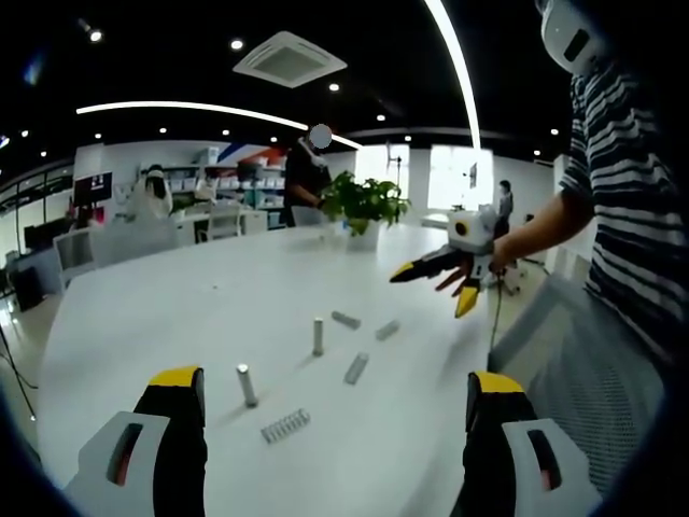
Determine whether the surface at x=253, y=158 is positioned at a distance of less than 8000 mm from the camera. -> yep
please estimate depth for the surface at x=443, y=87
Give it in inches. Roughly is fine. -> 97 in
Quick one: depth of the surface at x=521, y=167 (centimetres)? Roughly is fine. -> 330 cm
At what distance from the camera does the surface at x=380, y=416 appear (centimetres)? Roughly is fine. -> 21 cm
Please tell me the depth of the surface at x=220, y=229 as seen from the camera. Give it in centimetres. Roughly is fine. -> 271 cm
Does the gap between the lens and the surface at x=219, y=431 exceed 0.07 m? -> yep
